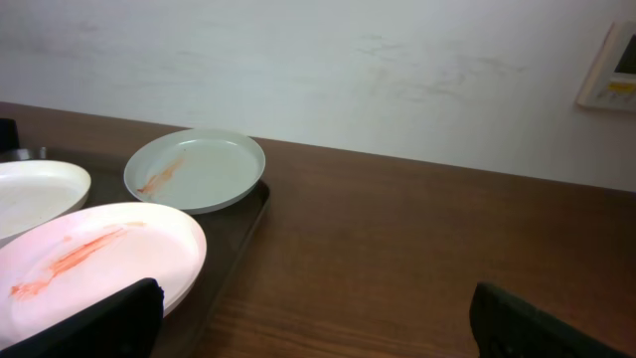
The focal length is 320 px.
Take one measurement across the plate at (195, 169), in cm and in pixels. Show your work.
True size ≈ 19.2 cm
Edges: (124, 171), (262, 171)
Size in pixels = 262 - 124 = 138 px
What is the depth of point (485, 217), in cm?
46.6
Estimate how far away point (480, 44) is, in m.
0.516
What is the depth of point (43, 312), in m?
0.270
